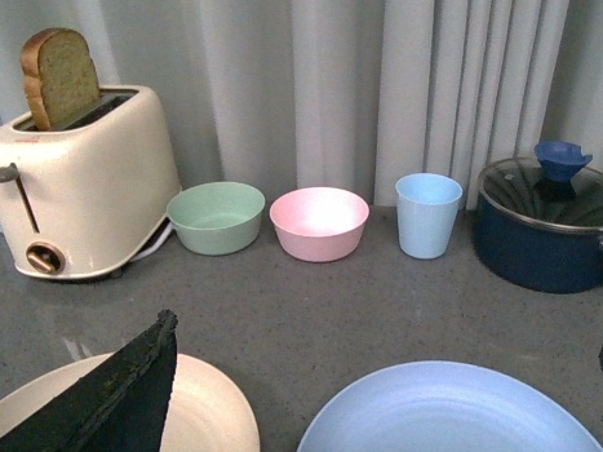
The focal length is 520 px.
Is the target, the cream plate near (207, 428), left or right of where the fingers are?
left
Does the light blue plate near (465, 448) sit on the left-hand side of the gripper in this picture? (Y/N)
N
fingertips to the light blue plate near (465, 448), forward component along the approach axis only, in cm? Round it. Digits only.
17
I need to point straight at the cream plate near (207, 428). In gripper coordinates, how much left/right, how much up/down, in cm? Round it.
left by 11 and down by 26
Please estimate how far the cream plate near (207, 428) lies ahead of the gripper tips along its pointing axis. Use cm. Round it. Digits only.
18
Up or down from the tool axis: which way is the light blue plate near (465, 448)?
down
